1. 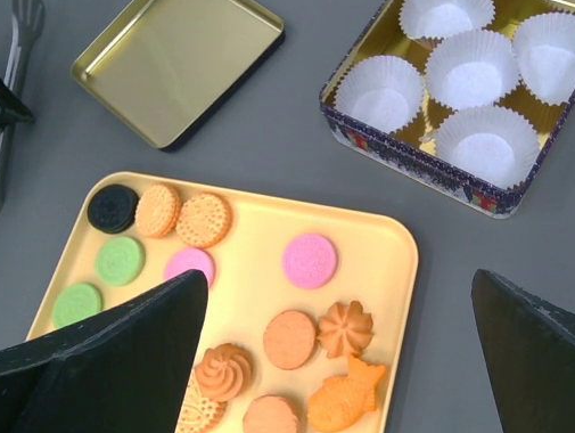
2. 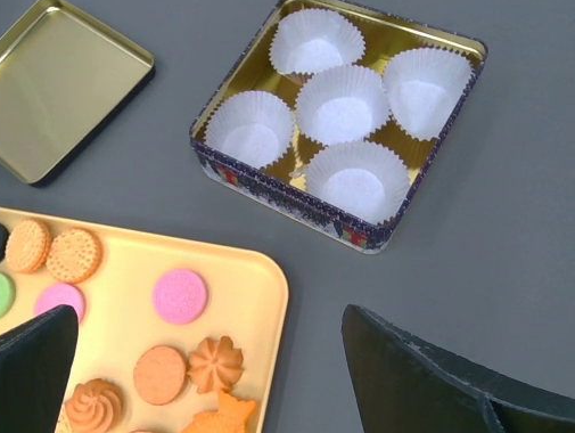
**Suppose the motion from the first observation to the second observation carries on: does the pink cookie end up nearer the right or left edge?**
left

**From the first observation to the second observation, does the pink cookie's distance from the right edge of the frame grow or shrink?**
grow

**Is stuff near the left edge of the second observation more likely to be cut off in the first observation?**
no

